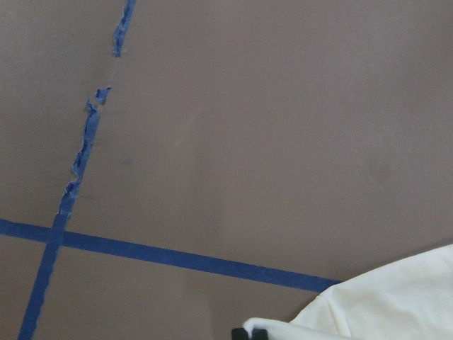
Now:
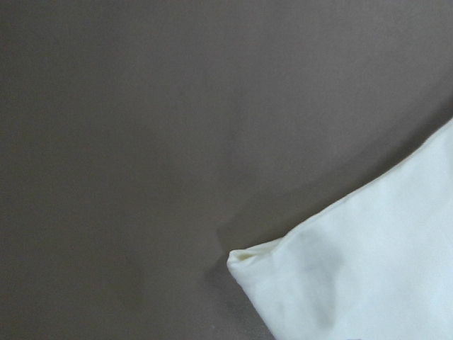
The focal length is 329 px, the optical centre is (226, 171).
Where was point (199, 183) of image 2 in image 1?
out of view
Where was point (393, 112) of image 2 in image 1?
out of view
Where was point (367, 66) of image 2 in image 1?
out of view
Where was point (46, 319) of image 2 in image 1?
out of view
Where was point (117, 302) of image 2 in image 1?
out of view
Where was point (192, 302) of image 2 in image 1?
out of view
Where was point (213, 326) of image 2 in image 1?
out of view
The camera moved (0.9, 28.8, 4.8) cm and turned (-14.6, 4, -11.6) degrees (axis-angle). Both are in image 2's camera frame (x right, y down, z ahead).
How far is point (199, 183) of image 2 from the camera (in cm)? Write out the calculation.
Match in image 1: out of view, so can't triangulate
Estimated depth: about 18.7 cm
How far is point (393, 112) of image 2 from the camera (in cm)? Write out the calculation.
Match in image 1: out of view, so can't triangulate
Estimated depth: about 20.2 cm
